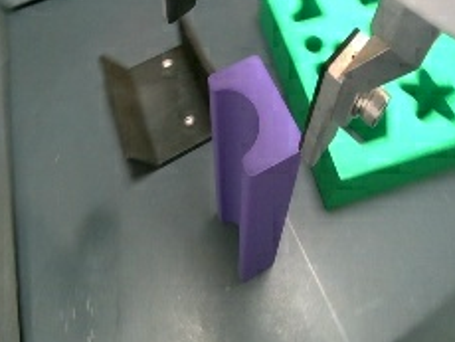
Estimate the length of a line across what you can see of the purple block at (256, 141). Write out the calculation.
Actual span ≈ 15.0 cm
Opposite edges: (250, 58), (266, 267)
Span in pixels = √((266 - 250)² + (267 - 58)²) = 210 px
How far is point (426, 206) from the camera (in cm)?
30.9
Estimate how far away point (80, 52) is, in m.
0.420
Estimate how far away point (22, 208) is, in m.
0.320
